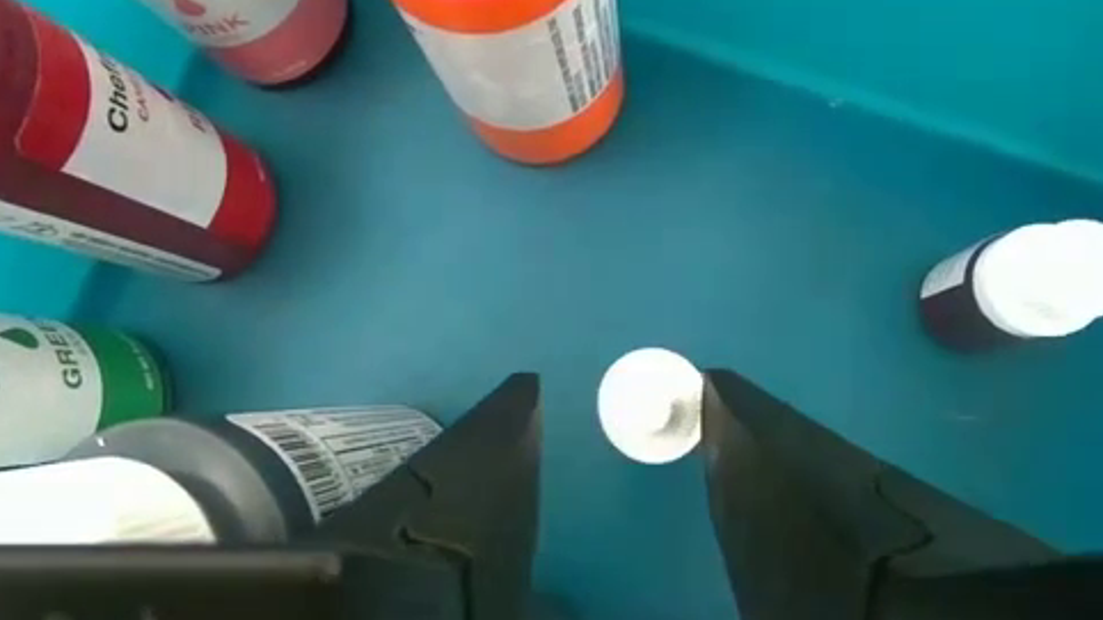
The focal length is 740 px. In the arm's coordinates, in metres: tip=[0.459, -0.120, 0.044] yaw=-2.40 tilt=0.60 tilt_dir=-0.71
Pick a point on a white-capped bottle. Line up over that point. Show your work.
White-capped bottle: pixel (648, 410)
Going straight down, the gripper lands at: (628, 411)
Gap right in the picture ≈ 0.003 m
Gap up in the picture ≈ 0.000 m
Picture right, in the arm's axes = (cos(yaw), sin(yaw)) = (cos(-2.40), sin(-2.40)) = (-0.737, -0.675)
Picture up, in the arm's axes = (-sin(yaw), cos(yaw)) = (0.675, -0.737)
Move = gap right × picture right + gap up × picture up = 0.003 × (-0.737, -0.675) + 0.000 × (0.675, -0.737) = (-0.002, -0.002) m
Goal = tip + move = (0.459, -0.120) + (-0.002, -0.002) = (0.457, -0.122) m
Distance to move = √((-0.002)² + (-0.002)²) = 0.003 m
Lined up before moving (within 0.02 m)? 0.003 < 0.02, so yes
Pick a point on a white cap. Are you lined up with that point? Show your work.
White cap: pixel (1024, 289)
Going straight down, the gripper lands at: (628, 411)
Gap right in the picture ≈ 0.064 m
Gap up in the picture ≈ 0.019 m
Picture right, in the arm's axes = (cos(yaw), sin(yaw)) = (cos(-2.40), sin(-2.40)) = (-0.737, -0.675)
Picture up, in the arm's axes = (-sin(yaw), cos(yaw)) = (0.675, -0.737)
Move = gap right × picture right + gap up × picture up = 0.064 × (-0.737, -0.675) + 0.019 × (0.675, -0.737) = (-0.034, -0.057) m
Goal = tip + move = (0.459, -0.120) + (-0.034, -0.057) = (0.425, -0.177) m
Distance to move = √((-0.034)² + (-0.057)²) = 0.066 m
Lined up (within 0.02 m)? 0.066 ≥ 0.02, so no
